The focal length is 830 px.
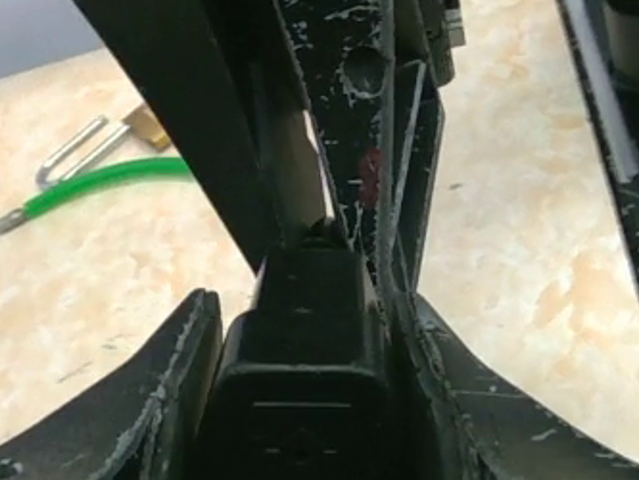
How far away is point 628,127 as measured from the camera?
0.478 m

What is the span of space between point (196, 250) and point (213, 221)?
2.6 cm

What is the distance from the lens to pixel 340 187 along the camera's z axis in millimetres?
152

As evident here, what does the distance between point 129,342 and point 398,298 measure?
0.403 meters

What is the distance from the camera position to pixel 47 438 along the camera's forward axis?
8.4cm

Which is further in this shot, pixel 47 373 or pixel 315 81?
pixel 47 373

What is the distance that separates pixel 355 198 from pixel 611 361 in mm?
287

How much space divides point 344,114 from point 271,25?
0.065ft

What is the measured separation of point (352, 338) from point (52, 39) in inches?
32.81

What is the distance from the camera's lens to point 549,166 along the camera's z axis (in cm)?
48.9

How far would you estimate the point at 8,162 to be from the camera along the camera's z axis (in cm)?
70.8

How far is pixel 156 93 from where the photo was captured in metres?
0.143

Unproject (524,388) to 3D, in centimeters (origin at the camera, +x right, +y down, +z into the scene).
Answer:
(9.9, 7.2, 40.6)

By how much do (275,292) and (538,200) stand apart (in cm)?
38.4

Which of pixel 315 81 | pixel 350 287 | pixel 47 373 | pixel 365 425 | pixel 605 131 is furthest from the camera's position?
pixel 47 373

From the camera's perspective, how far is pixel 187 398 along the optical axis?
0.343ft

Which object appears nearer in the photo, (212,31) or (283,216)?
(212,31)

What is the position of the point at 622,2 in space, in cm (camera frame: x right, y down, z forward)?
(16.2, -12.7, 44.1)

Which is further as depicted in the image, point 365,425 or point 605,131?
point 605,131

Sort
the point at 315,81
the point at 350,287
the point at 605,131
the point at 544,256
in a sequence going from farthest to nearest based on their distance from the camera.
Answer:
the point at 605,131 → the point at 544,256 → the point at 315,81 → the point at 350,287

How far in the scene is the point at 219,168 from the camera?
0.500ft

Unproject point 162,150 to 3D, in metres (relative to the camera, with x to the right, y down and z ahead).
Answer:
(-0.121, -0.069, 0.634)

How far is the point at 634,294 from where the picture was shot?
41.6 centimetres
